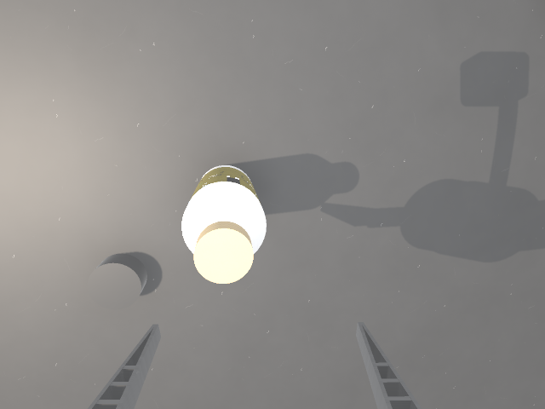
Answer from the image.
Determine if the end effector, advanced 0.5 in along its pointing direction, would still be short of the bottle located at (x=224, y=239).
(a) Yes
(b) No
(a) Yes
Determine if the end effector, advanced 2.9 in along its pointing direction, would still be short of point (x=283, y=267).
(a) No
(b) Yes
(b) Yes
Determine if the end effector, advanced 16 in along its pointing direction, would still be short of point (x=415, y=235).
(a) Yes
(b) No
(b) No
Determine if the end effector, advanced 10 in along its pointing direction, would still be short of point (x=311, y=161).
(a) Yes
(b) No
(b) No
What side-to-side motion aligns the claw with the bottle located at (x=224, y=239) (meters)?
0.017 m left
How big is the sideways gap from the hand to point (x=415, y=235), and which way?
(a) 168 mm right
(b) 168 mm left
(a) 168 mm right
